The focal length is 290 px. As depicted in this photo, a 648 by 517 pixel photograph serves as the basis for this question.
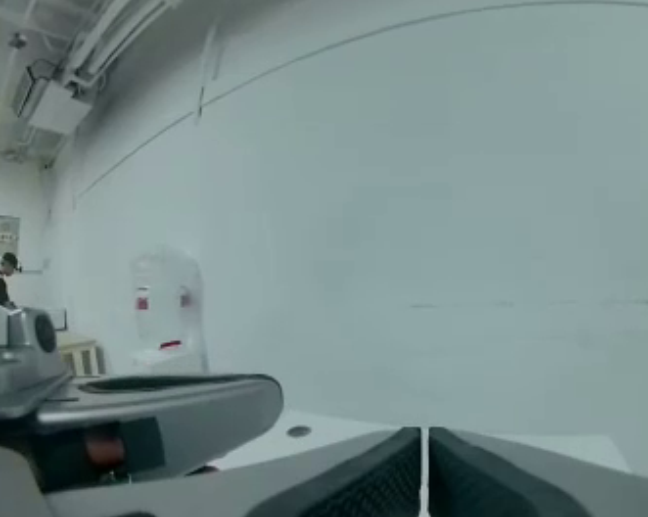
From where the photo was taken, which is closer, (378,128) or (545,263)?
(545,263)

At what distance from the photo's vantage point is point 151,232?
6.246 ft

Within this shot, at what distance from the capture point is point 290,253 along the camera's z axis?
47.48 inches

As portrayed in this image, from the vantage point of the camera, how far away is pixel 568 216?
64.1 cm

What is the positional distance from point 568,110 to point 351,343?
1060mm

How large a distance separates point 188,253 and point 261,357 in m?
0.71

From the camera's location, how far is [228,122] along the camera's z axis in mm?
1519

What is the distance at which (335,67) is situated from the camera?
1.15 metres

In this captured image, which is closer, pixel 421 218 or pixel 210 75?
pixel 421 218

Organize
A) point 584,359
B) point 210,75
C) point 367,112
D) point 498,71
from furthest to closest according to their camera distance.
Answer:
point 210,75, point 367,112, point 498,71, point 584,359

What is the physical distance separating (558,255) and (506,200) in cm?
22.8

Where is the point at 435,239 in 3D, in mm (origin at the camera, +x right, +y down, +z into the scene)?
(340, -62, 873)

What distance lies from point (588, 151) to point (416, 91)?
2.005 feet

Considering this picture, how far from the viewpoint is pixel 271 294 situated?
1258 millimetres

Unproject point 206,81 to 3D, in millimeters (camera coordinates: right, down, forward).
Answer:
(-750, -1040, 1709)

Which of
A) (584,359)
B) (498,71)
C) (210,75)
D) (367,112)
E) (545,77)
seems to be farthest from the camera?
(210,75)

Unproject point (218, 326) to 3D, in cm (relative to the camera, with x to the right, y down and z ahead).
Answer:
(-51.9, 31.6, 146.2)

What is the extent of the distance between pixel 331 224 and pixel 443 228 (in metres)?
0.41

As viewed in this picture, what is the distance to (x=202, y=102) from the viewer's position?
1.69m

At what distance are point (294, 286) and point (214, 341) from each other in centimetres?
60.0

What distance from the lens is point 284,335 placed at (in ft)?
3.96

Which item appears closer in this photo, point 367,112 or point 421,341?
point 421,341

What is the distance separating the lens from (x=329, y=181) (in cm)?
111.7
